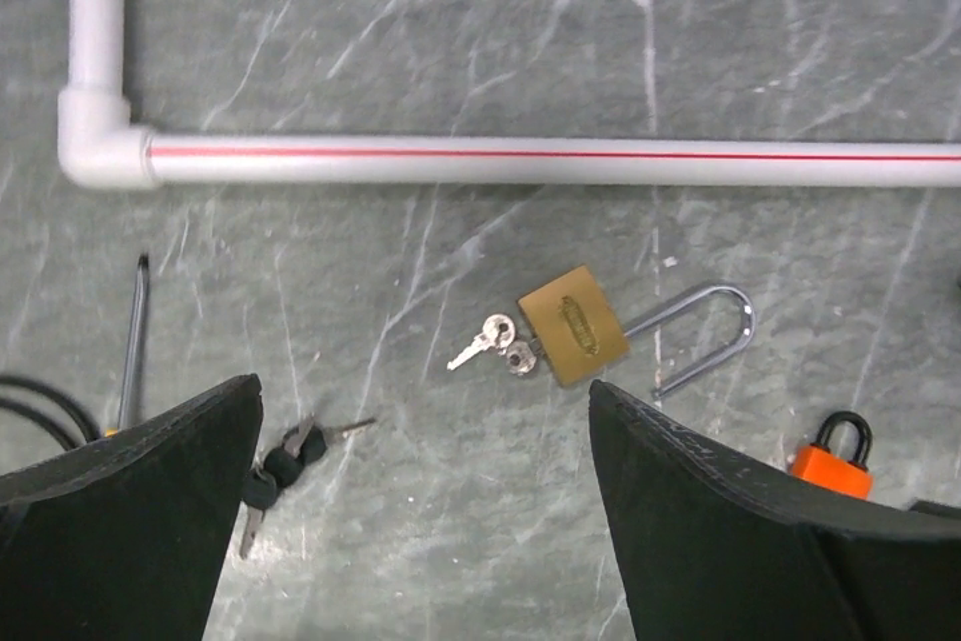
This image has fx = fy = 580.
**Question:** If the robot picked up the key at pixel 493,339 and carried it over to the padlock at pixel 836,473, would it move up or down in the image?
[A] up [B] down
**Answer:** B

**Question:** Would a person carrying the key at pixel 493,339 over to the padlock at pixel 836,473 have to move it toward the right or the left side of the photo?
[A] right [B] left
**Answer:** A

